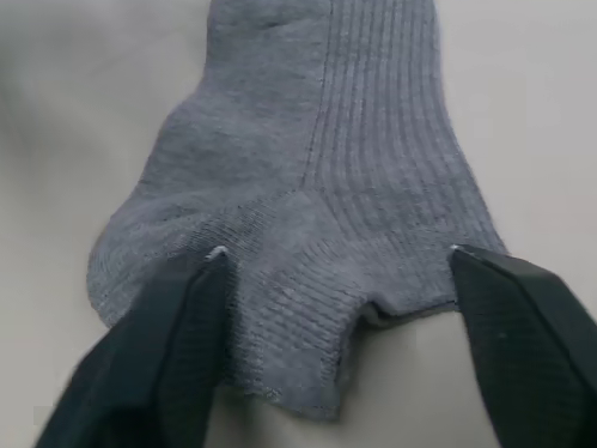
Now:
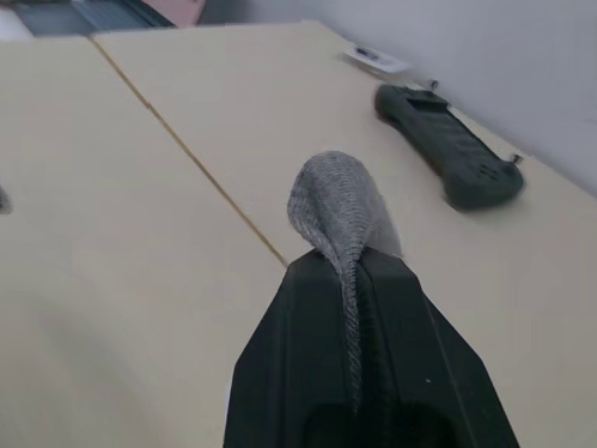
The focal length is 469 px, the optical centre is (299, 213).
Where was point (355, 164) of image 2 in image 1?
moved
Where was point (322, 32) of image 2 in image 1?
out of view
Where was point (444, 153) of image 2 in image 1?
out of view
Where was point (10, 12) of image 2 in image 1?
out of view
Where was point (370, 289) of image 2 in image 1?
on the gripper
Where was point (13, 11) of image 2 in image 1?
out of view
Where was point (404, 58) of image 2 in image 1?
out of view
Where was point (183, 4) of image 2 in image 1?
out of view
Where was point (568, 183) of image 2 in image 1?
out of view
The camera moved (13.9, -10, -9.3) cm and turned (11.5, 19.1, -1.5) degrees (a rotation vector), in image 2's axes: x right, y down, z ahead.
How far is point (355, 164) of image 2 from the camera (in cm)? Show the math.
Match in image 1: it moved, so can't triangulate
Estimated depth ≈ 10.3 cm
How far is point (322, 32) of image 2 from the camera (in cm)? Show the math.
Match in image 1: out of view, so can't triangulate
Estimated depth ≈ 79.5 cm
